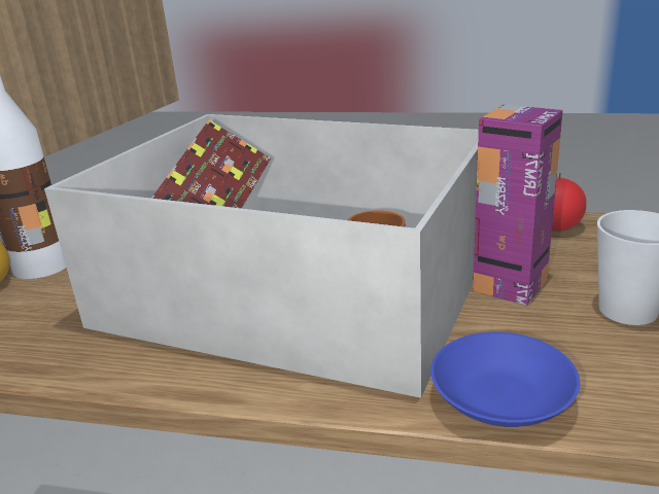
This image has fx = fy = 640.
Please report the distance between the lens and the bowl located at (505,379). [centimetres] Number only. 60.3
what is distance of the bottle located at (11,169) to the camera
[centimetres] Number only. 80.7
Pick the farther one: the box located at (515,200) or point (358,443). box located at (515,200)
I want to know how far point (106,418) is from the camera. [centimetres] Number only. 63.3
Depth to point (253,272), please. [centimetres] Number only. 61.0
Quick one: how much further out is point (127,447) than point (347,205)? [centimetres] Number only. 103.8
